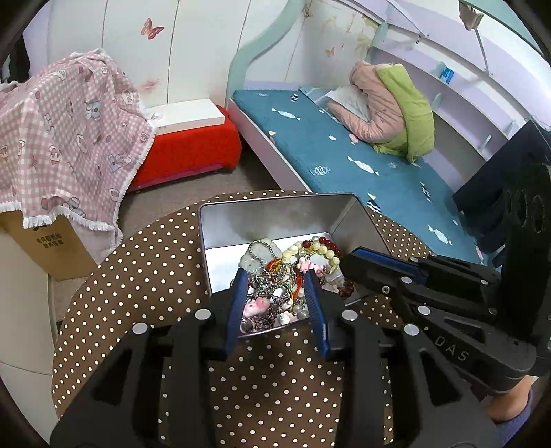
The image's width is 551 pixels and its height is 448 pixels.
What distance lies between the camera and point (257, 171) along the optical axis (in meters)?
1.368

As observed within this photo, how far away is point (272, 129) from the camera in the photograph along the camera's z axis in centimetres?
93.1

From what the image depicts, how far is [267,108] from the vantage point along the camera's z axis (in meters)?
1.063

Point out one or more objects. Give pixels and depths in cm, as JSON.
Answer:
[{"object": "silver metal tin", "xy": [276, 217], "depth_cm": 18.4}, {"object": "blue bed", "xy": [344, 165], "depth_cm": 88.1}, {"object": "pink charm", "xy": [257, 305], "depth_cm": 17.1}, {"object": "round brown polka-dot table", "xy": [138, 276], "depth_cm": 16.2}]

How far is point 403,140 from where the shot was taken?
0.996 m

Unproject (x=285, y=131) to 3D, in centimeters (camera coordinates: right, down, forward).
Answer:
(4.6, -42.6, 93.7)

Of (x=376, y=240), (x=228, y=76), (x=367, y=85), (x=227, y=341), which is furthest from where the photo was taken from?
(x=228, y=76)

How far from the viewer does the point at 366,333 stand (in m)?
0.065

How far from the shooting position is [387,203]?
2.610 feet

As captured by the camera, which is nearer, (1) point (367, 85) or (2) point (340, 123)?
(1) point (367, 85)

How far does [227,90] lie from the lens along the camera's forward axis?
3.719 ft

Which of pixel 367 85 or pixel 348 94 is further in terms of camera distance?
pixel 348 94

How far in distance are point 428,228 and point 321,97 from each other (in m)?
1.067

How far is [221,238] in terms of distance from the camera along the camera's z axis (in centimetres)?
18.7

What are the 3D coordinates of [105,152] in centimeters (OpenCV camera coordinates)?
(-71.7, -29.3, 63.9)

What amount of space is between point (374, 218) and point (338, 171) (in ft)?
1.968

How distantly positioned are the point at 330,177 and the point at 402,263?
0.713 meters

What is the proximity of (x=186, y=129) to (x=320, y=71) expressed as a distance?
1104mm
